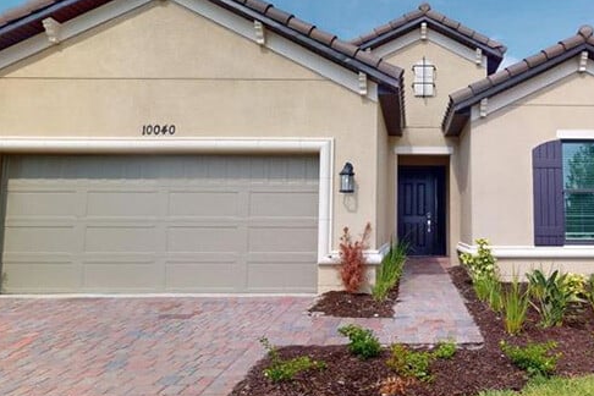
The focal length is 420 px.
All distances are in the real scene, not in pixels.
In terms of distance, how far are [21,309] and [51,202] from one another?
1.98m

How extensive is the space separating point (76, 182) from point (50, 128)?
3.41 ft

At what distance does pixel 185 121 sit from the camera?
771 centimetres

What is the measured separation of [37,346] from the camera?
524 centimetres

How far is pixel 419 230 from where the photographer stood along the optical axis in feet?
39.2

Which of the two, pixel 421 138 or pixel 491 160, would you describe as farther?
pixel 421 138

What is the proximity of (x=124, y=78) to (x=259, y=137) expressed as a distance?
2.68 meters

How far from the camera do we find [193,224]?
775 cm

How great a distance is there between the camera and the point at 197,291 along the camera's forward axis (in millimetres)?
7699

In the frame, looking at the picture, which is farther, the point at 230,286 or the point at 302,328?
the point at 230,286

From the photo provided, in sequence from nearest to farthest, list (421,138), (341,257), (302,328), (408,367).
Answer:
(408,367) → (302,328) → (341,257) → (421,138)

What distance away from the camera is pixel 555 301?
5.35m

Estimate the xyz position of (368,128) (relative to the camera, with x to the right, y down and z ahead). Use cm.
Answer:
(130, -124, 743)

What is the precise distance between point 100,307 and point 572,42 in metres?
9.64

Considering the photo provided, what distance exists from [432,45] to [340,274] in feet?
25.3

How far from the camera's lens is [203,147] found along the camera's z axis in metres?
7.62

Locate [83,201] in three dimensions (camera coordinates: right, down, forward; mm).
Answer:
(-3803, 44, 7942)

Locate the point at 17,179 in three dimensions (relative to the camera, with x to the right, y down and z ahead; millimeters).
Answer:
(-5029, -356, 8098)

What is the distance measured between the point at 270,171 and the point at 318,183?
2.93ft

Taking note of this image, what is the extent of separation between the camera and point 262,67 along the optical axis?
24.9ft

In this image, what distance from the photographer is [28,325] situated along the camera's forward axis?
6.09 metres

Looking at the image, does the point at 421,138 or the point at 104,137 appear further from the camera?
the point at 421,138

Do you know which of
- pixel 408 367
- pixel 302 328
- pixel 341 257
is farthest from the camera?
pixel 341 257
